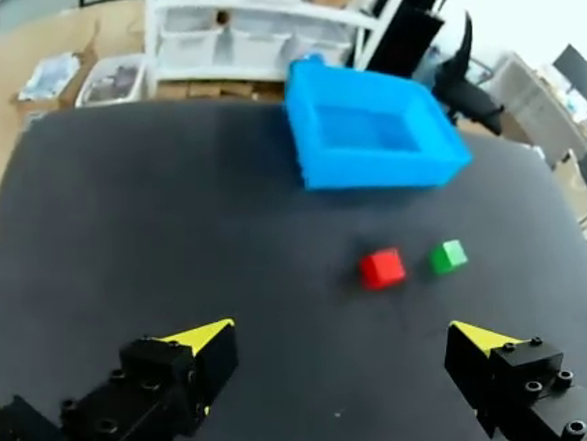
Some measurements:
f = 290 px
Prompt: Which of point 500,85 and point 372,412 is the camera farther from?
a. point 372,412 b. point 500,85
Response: b.

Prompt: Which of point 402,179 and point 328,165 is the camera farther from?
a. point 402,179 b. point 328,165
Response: a.

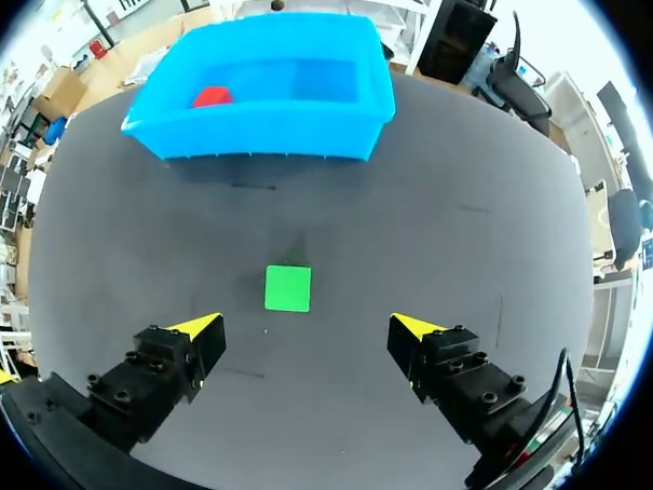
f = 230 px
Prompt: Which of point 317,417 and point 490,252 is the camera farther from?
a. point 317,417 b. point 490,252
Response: b.

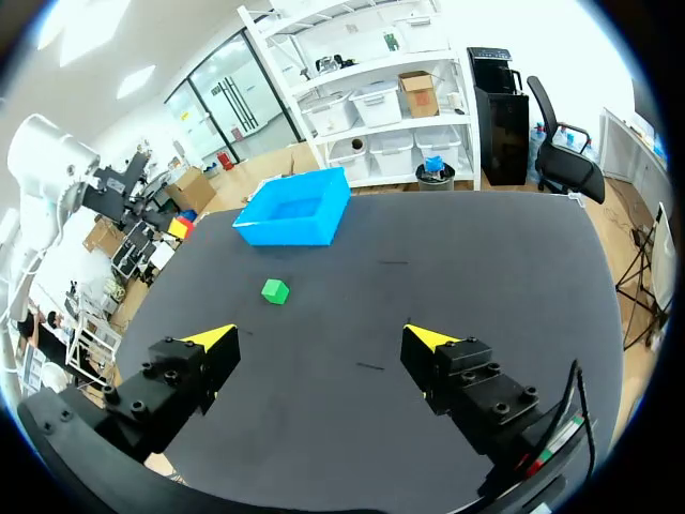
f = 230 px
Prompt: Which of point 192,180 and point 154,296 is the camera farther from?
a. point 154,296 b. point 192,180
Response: b.

